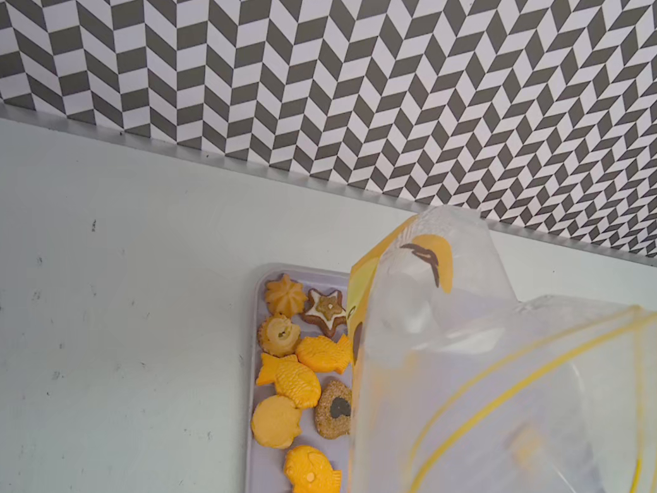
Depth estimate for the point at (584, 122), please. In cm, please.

The point at (584, 122) sits about 52.4 cm away.

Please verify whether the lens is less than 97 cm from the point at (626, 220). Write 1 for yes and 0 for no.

1

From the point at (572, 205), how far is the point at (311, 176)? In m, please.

About 0.401 m, straight-line.

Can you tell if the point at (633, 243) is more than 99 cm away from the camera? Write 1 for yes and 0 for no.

0

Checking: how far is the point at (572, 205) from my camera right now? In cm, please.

The camera is 63.0 cm from the point at (572, 205).

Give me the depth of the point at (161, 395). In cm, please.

Roughly 36.2 cm.

